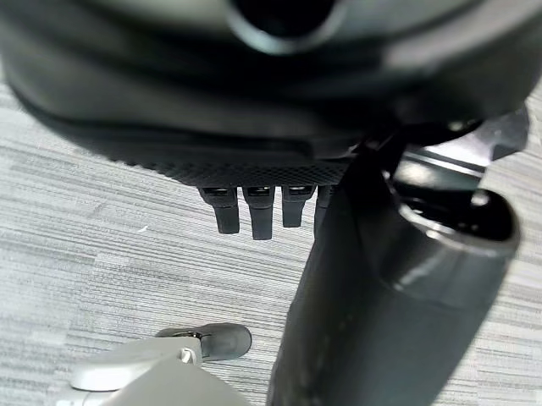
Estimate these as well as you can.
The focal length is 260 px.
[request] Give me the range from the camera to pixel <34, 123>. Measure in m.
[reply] About 0.535 m.
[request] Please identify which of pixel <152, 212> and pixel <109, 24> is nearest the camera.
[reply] Pixel <109, 24>, I think.
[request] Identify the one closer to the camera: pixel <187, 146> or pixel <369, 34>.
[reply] Pixel <369, 34> is the nearer one.
